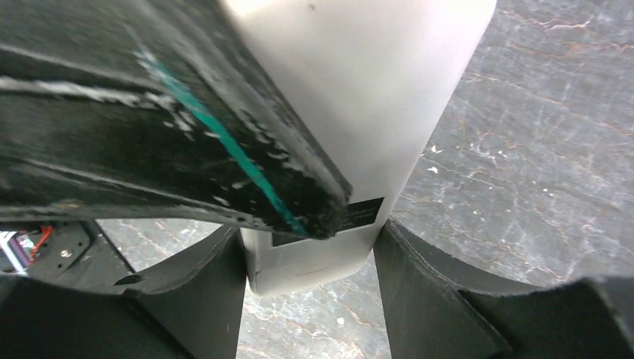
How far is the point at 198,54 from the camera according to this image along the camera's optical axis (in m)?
0.04

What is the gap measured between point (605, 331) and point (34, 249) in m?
0.60

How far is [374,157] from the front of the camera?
3.11 inches

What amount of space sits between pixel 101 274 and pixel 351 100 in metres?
0.49

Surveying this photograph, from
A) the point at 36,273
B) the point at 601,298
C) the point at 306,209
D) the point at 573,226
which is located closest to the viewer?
the point at 601,298

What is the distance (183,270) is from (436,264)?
0.213ft

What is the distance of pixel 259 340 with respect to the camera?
1.237 feet

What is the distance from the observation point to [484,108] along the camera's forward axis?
0.38 metres

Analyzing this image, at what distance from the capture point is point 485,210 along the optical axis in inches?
14.08

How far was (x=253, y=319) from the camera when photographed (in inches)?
15.07

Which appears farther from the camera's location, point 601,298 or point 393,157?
point 393,157

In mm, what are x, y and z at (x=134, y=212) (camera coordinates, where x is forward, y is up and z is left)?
(61, -6, 34)

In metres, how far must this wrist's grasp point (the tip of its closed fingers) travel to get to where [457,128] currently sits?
0.30

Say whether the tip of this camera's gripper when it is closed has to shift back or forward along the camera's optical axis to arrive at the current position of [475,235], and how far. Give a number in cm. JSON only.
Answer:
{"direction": "forward", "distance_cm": 20.5}

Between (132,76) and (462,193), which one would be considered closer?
(132,76)

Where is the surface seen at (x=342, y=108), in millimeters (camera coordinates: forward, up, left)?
(64, 14, -5)

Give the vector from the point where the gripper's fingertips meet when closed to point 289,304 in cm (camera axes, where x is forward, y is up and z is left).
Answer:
(22.9, -12.8, 2.9)

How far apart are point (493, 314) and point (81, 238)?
52.4 cm

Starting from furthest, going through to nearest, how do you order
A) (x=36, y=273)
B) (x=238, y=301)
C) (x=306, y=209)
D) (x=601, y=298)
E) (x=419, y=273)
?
(x=36, y=273), (x=238, y=301), (x=419, y=273), (x=306, y=209), (x=601, y=298)

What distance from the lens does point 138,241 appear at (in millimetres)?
431

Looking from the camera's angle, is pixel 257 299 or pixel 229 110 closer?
pixel 229 110

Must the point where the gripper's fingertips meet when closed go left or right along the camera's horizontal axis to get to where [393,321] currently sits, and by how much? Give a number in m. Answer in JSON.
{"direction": "right", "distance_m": 0.028}

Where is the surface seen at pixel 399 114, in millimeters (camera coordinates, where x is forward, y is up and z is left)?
(71, 14, -19)

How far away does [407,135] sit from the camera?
7.7 cm

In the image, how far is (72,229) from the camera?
0.44m

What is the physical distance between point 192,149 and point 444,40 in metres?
0.05

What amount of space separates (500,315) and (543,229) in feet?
1.21
